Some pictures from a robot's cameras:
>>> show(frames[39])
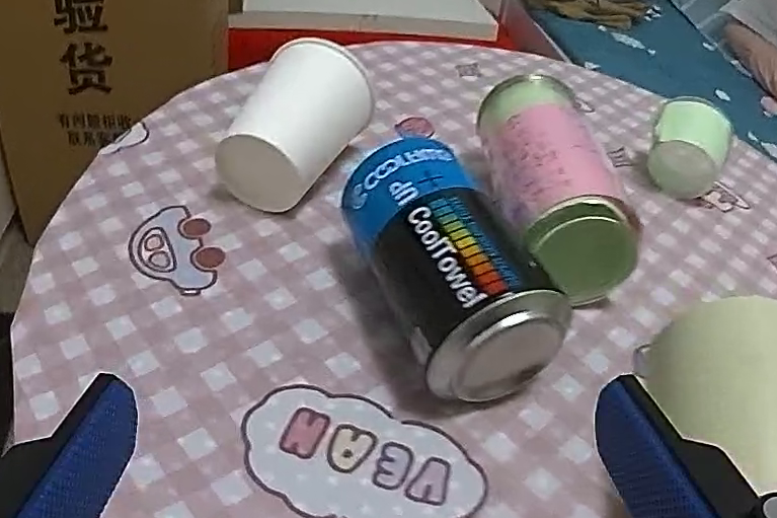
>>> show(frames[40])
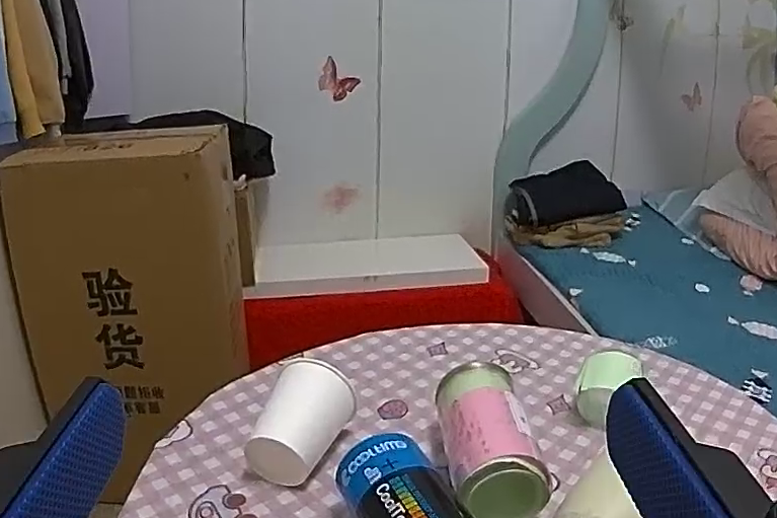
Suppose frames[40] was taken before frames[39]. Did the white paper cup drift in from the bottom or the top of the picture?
The bottom.
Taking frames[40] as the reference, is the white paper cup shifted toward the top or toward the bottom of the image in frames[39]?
Toward the top.
